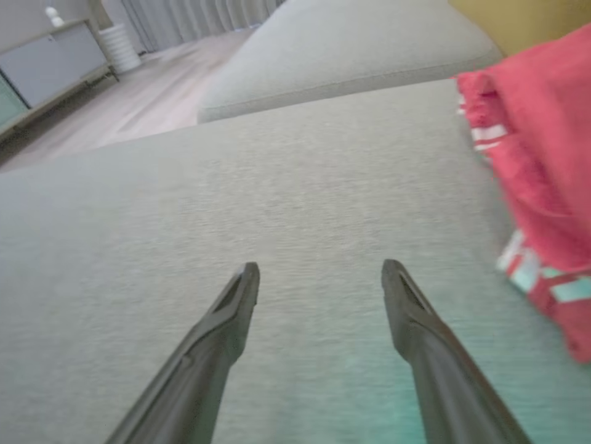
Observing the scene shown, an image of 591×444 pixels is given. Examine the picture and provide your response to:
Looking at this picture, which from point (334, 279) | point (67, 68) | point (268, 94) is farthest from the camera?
point (67, 68)

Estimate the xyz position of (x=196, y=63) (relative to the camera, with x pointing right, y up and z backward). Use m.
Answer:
(-0.773, 1.232, -2.514)

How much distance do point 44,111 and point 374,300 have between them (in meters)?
3.29

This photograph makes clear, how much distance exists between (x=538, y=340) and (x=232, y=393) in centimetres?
12.5

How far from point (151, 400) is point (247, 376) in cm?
6.6

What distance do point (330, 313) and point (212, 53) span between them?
2.98m

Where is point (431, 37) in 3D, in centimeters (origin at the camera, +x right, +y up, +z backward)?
(22.2, 30.1, -49.8)

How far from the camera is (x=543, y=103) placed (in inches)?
4.55

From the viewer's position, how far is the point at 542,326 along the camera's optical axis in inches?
4.37

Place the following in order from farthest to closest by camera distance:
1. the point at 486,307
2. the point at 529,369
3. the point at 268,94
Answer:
the point at 268,94
the point at 486,307
the point at 529,369

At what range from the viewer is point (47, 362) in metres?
0.16

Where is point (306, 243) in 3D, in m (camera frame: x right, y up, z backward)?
(0.006, -0.012, -0.174)

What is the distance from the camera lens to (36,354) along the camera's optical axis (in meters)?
0.17

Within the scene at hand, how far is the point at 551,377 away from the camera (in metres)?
0.10

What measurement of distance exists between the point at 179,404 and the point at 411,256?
0.402 ft

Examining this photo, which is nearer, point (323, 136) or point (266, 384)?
point (266, 384)

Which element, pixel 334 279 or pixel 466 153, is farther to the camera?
pixel 466 153

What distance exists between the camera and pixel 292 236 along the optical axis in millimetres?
181

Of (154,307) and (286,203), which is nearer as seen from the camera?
(154,307)

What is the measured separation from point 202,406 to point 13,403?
150 millimetres

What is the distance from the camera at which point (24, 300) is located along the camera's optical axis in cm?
20.2

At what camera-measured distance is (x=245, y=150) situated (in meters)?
0.28

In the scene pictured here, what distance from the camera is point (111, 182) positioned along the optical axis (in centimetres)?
30.2
